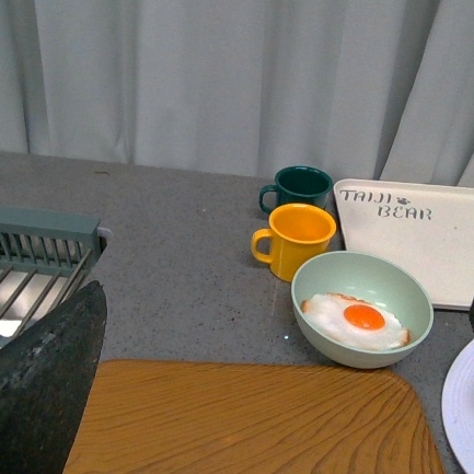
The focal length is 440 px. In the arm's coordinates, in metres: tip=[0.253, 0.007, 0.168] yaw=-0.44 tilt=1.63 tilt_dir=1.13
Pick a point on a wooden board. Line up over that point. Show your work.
Wooden board: at (245, 418)
Going straight down, the gripper lands: below the picture
Gap right in the picture ≈ 0.000 m
Gap up in the picture ≈ 0.162 m
Picture right, in the arm's axes = (cos(yaw), sin(yaw)) = (cos(-0.44), sin(-0.44)) = (0.905, -0.426)
Picture up, in the arm's axes = (-sin(yaw), cos(yaw)) = (0.426, 0.905)
Move = gap right · picture right + gap up · picture up = 0.000 · (0.905, -0.426) + 0.162 · (0.426, 0.905) = (0.069, 0.147) m
Goal = tip + move = (0.253, 0.007) + (0.069, 0.147) = (0.322, 0.154) m
Distance to move = √(0.069² + 0.147²) = 0.162 m
Lined up to begin with (within 0.02 m)? 0.162 ≥ 0.02, so no
